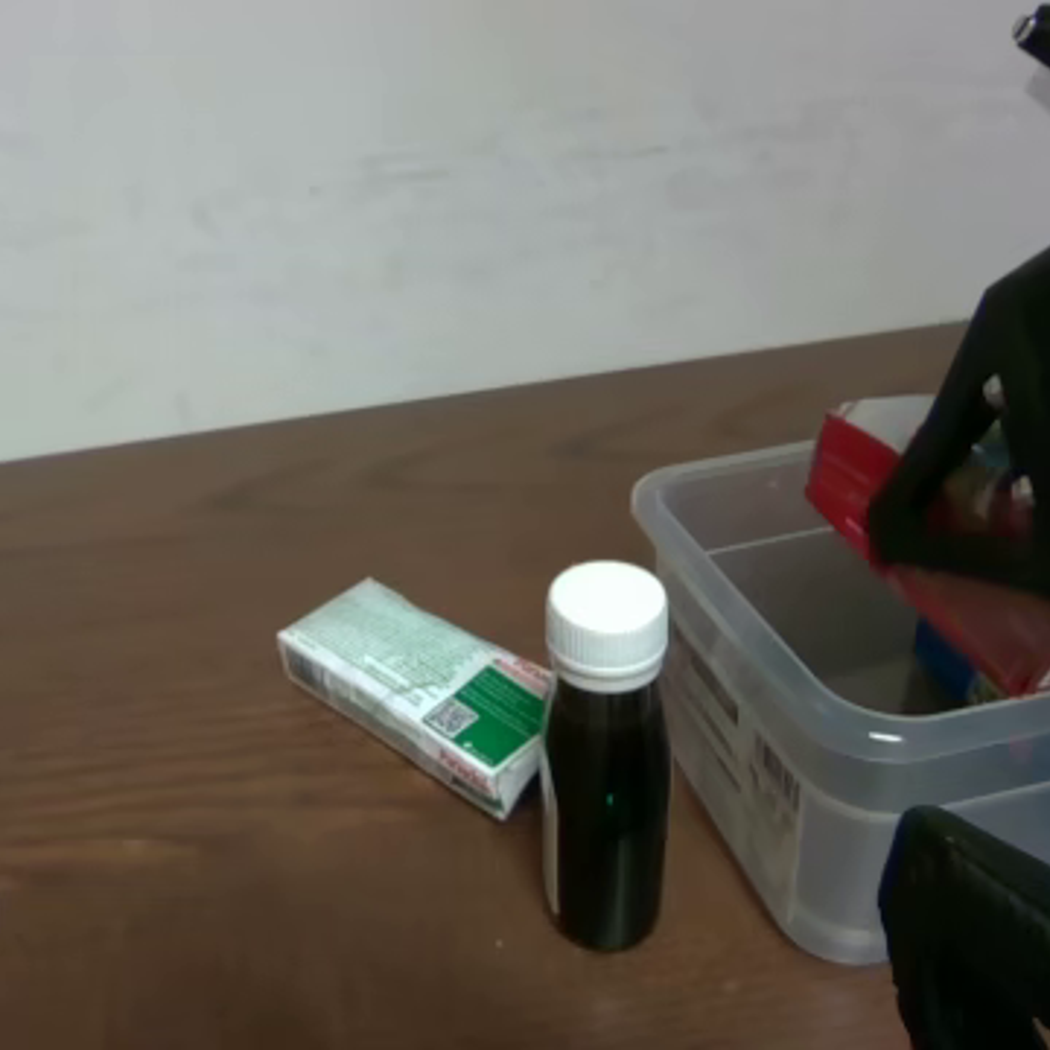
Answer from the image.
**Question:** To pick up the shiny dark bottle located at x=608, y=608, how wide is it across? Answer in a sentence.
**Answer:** Side to side, the width of the shiny dark bottle located at x=608, y=608 is about 3.2 cm.

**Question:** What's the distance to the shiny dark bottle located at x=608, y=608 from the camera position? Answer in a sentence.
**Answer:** The camera is separated from the shiny dark bottle located at x=608, y=608 by 22.8 cm.

